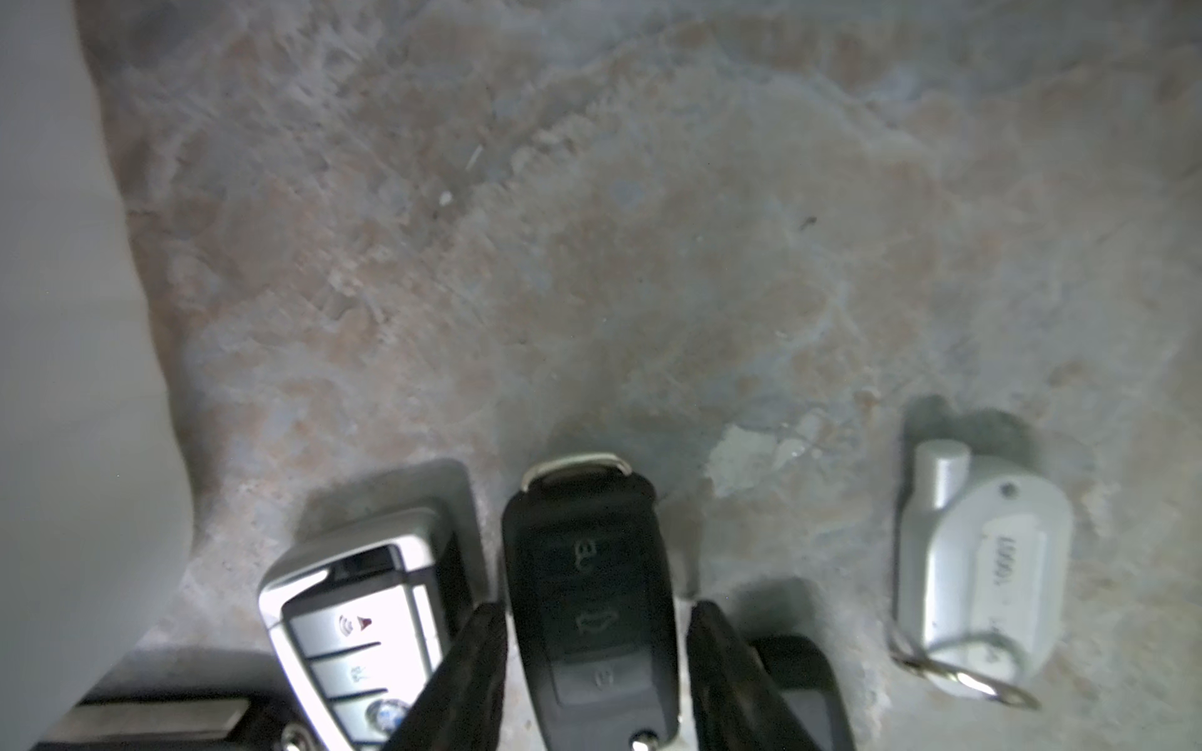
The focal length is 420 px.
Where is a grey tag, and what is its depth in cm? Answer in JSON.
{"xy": [976, 571], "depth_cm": 8.6}
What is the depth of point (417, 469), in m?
0.092
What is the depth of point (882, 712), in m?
0.114
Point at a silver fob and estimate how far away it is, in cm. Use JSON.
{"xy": [365, 610], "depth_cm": 8.7}
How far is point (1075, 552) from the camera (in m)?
0.102
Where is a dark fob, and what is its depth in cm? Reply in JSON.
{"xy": [803, 676], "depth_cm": 9.3}
